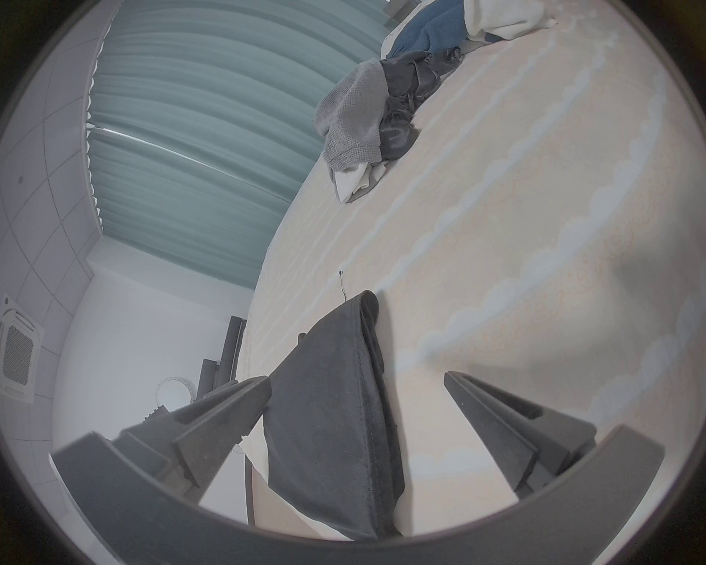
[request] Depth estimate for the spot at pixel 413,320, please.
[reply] 14 cm
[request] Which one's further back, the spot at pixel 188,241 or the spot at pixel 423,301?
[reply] The spot at pixel 188,241
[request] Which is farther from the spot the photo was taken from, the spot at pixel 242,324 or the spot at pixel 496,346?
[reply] The spot at pixel 242,324
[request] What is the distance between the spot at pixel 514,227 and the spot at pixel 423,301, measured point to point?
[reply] 8 cm
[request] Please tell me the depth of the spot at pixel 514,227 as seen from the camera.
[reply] 10 cm
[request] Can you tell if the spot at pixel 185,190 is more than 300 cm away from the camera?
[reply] Nope
